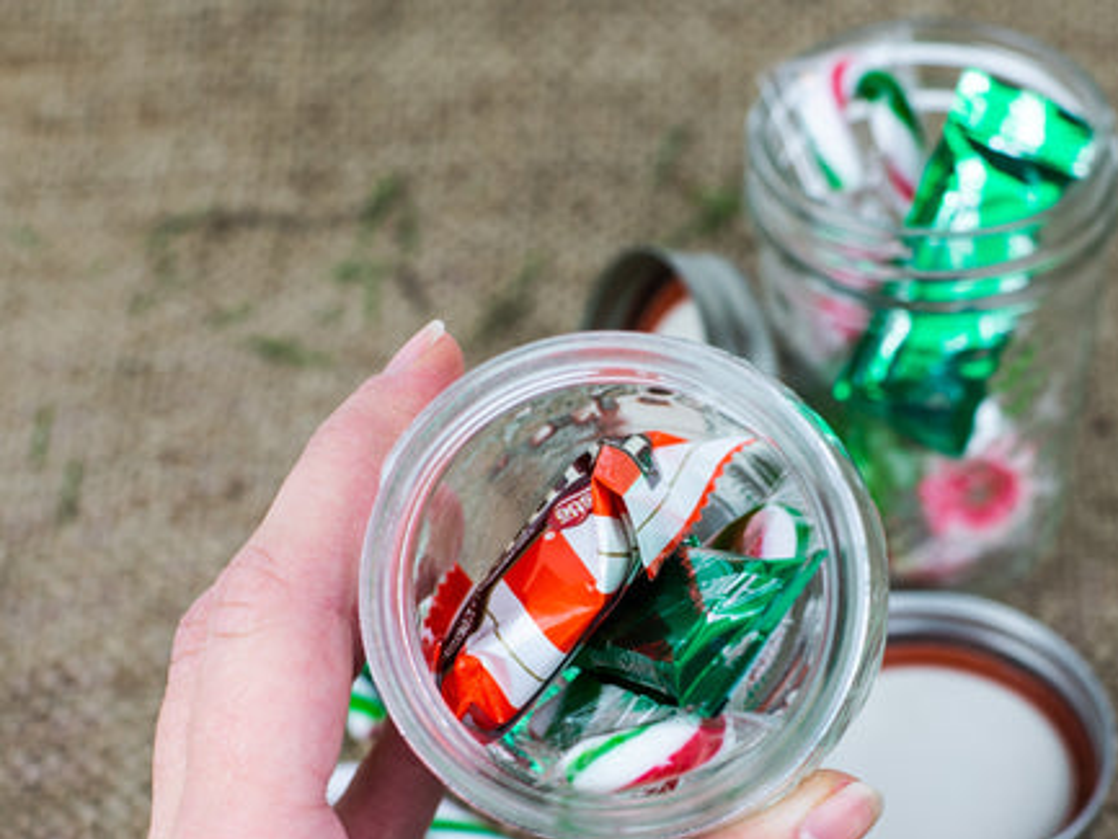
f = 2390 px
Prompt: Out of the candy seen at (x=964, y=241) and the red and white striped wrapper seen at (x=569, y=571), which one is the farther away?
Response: candy

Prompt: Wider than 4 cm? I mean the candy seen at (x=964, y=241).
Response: no

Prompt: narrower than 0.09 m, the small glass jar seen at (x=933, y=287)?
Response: yes

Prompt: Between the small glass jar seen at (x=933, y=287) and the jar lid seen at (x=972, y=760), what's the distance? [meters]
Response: 0.089

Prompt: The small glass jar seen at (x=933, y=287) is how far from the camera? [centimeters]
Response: 43.8

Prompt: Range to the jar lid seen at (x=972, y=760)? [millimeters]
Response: 453

